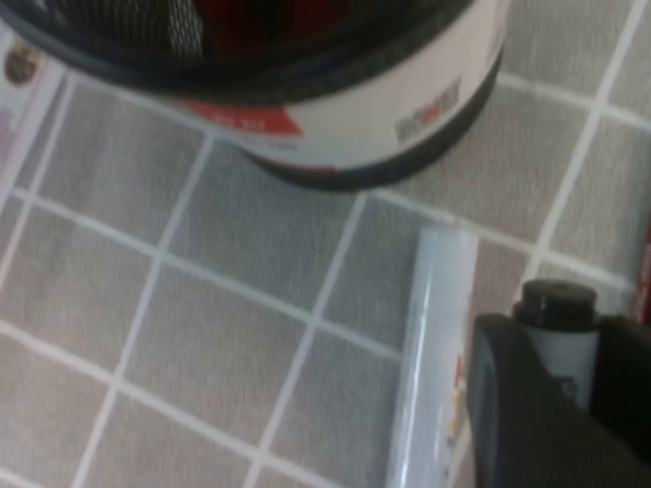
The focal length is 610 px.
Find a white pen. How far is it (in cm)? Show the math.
Location: (427, 356)
Edges: (403, 354), (462, 362)
Apparent size = √((462 − 403)² + (362 − 354)²) = 60 px
Actual size ≈ 1.5 cm
Distance from the camera = focal length × actual size / apparent size = 610 × 1.5 / 60 = 15.2 cm
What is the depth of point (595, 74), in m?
0.170
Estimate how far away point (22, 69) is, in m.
0.194
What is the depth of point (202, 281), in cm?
19.0
